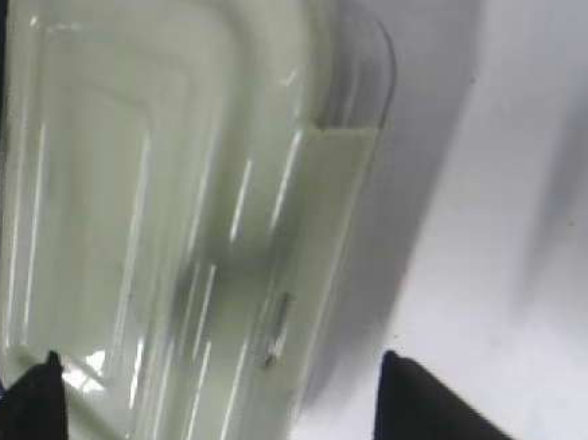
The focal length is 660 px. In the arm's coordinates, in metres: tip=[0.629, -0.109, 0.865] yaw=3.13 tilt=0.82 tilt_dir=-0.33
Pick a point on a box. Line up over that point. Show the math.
Box: pixel (170, 228)
Spot straight below the gripper: (412, 314)
Error right in the picture ≈ -0.026 m
Error up in the picture ≈ 0.027 m
Picture right, in the arm's axes = (cos(yaw), sin(yaw)) = (cos(3.13), sin(3.13)) = (-1.000, 0.012)
Picture up, in the arm's axes = (-sin(yaw), cos(yaw)) = (-0.012, -1.000)
Move = error right × picture right + error up × picture up = -0.026 × (-1.000, 0.012) + 0.027 × (-0.012, -1.000) = (0.026, -0.027) m
Goal = tip + move = (0.629, -0.109) + (0.026, -0.027) = (0.655, -0.136) m
Length of the move = √(0.026² + (-0.027)²) = 0.037 m
Already lined up (within 0.02 m)? 0.037 ≥ 0.02, so no
